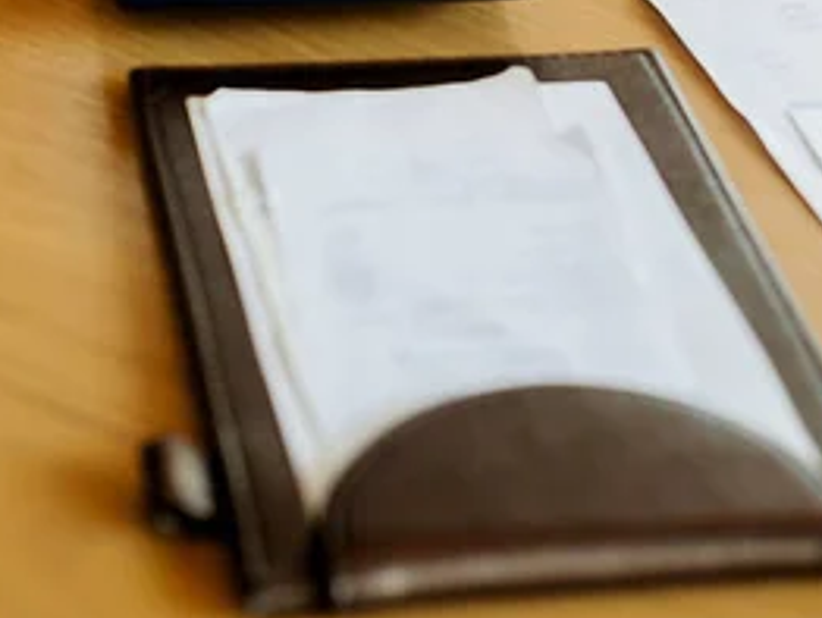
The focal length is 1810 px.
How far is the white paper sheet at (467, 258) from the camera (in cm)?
45.6
